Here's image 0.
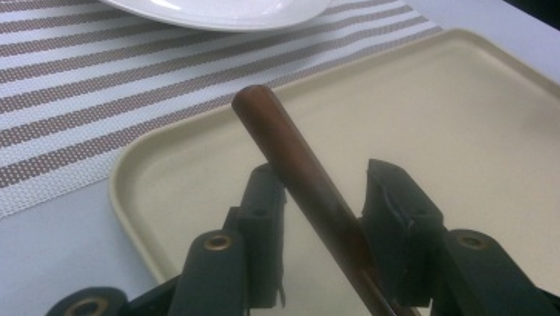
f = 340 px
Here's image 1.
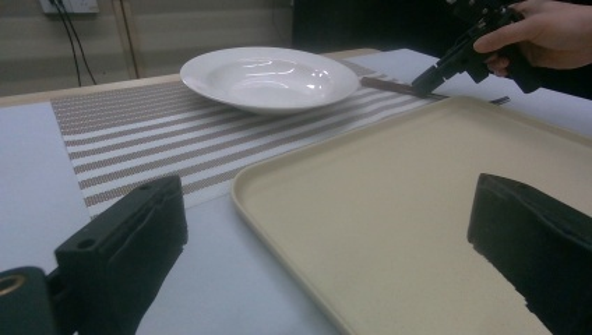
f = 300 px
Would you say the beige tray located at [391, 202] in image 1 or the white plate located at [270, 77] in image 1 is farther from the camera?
The white plate
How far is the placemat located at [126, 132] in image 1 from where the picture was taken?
298 millimeters
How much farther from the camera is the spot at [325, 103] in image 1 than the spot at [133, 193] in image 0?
158 millimeters
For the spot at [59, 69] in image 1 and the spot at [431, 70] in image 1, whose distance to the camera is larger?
The spot at [59, 69] in image 1
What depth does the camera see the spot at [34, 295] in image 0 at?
125 millimeters
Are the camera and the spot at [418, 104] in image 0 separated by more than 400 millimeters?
No
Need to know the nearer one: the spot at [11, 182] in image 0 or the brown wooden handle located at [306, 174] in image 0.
The brown wooden handle located at [306, 174] in image 0
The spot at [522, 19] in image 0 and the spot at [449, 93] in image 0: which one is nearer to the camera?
The spot at [449, 93] in image 0
